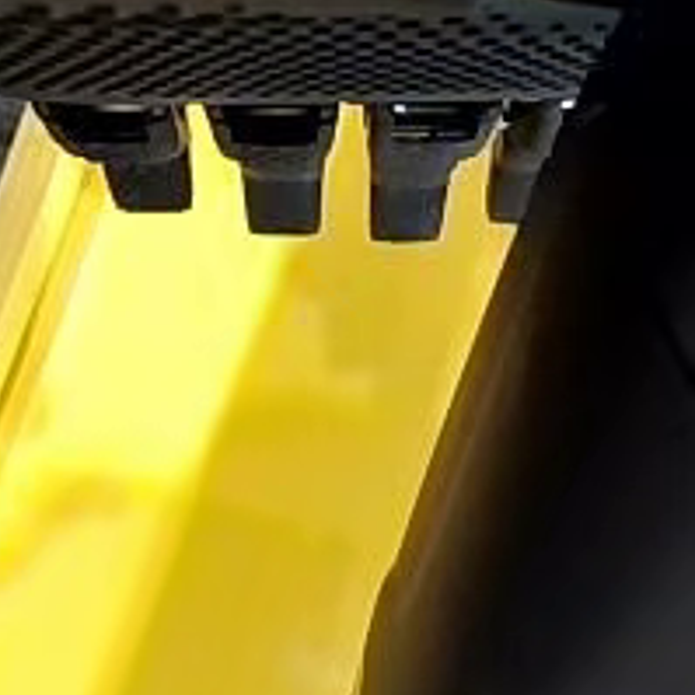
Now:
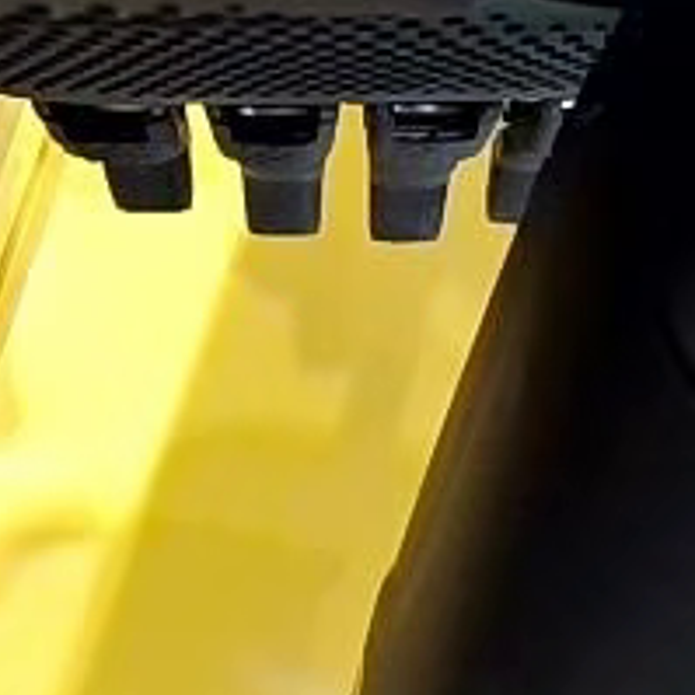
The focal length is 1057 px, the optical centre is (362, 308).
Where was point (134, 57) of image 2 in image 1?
on the gripper
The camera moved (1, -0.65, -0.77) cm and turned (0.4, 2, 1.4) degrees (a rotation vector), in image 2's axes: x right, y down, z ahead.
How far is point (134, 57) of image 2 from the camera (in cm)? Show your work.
Same point in image 1: it moves with the camera, so can't triangulate
Depth by eye ~ 8.4 cm
